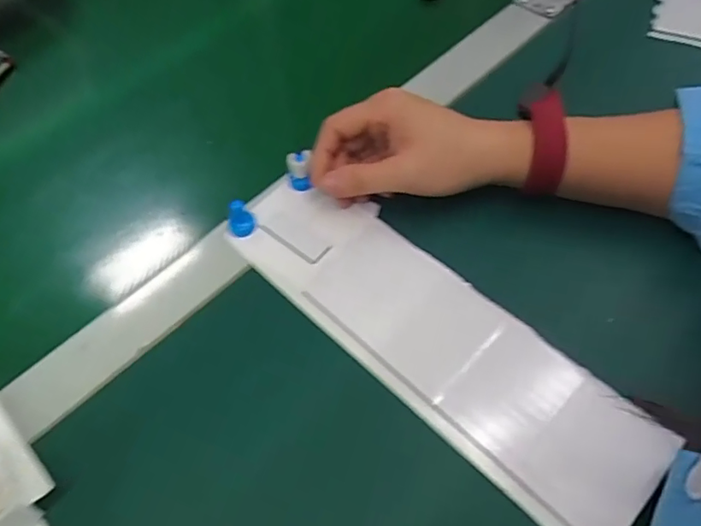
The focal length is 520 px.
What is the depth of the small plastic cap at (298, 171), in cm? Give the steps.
Edge pixels: (298, 152), (300, 192)
Actual size ≈ 2.8 cm
Apparent size = sqrt((300 - 298)^2 + (192 - 152)^2) = 40 px
Distance = focal length * actual size / apparent size = 520 * 2.8 / 40 = 36.4 cm
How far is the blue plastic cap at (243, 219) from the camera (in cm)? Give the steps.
Edge pixels: (241, 200), (241, 238)
Actual size ≈ 2.5 cm
Apparent size = 238 - 200 = 38 px
Distance = focal length * actual size / apparent size = 520 * 2.5 / 38 = 34.2 cm
